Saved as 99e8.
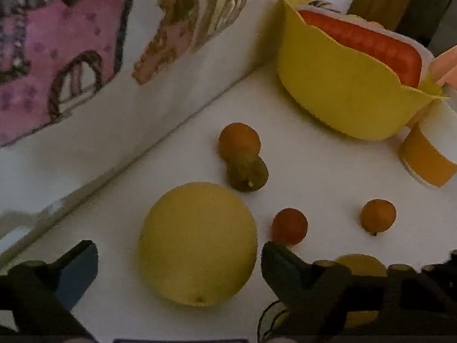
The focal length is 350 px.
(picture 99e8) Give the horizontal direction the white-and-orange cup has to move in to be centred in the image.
Left
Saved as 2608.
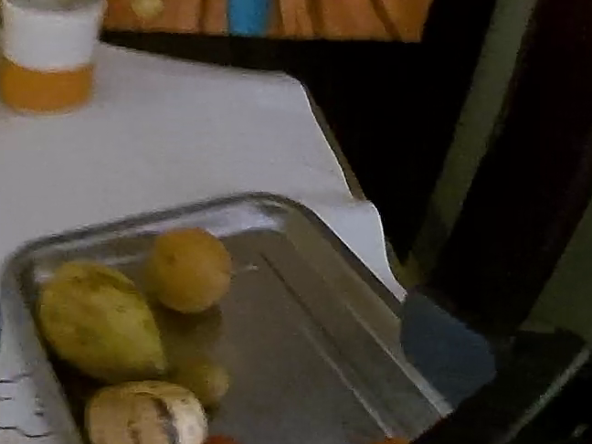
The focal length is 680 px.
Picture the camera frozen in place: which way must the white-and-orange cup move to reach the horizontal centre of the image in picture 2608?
Right
